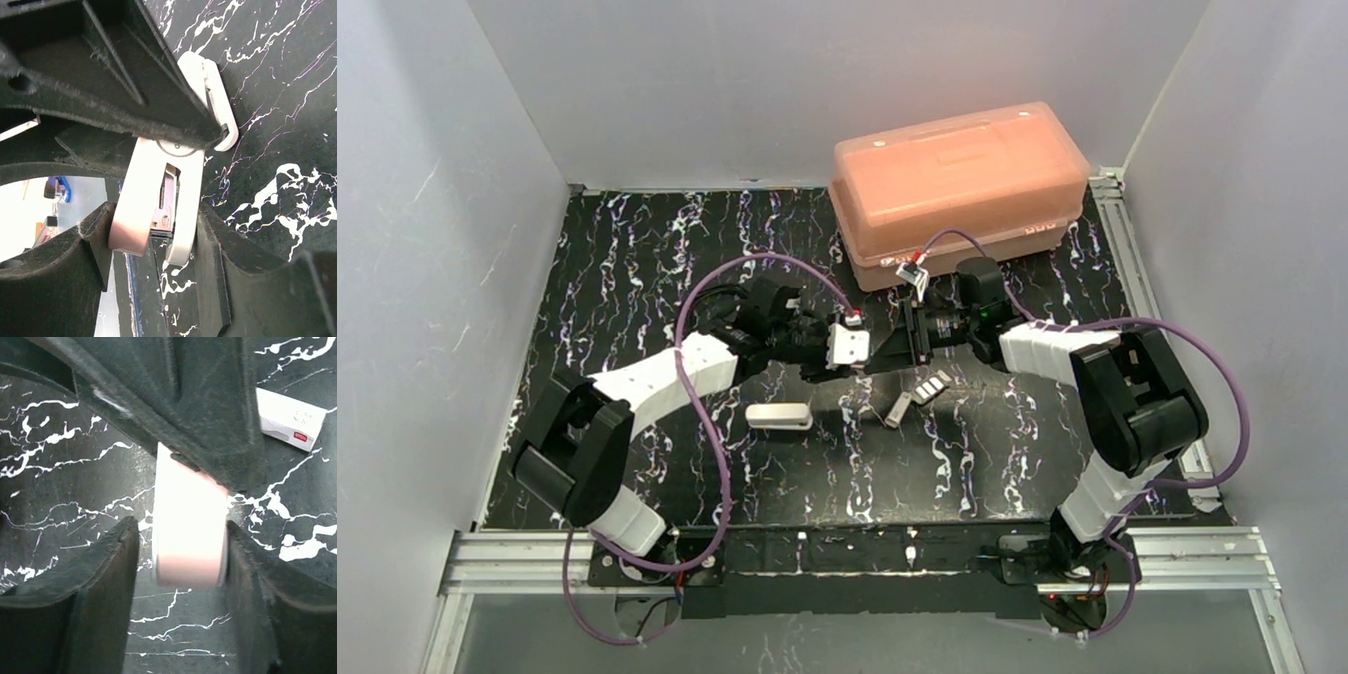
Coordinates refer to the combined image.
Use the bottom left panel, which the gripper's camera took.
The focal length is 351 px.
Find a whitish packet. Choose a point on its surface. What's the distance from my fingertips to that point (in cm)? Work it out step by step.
Where the fingertips would meet: at (178, 525), depth: about 14.9 cm
Whitish packet: at (289, 419), depth: about 21.2 cm
Ahead = object depth - fingertip depth = 21.2 - 14.9 = 6.3 cm
Right of the fingertips: about 6.6 cm
Down from the fingertips: about -5.6 cm
Total distance = sqrt(ahead^2 + right^2 + down^2) = sqrt(6.3^2 + 6.6^2 + (-5.6)^2) = 10.7 cm
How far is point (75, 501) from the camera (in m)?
0.286
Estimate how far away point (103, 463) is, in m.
0.282
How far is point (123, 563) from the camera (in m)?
0.105
